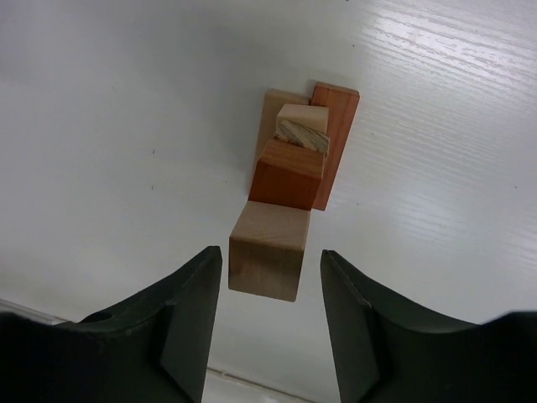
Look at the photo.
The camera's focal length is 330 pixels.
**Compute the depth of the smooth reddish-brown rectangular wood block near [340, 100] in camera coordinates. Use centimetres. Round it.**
21 centimetres.

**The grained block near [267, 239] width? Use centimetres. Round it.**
3 centimetres.

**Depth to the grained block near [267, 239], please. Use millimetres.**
130 millimetres.

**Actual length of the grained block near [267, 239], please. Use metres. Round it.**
0.04 metres.

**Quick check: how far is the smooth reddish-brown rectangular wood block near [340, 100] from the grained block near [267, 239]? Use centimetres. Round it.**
12 centimetres.

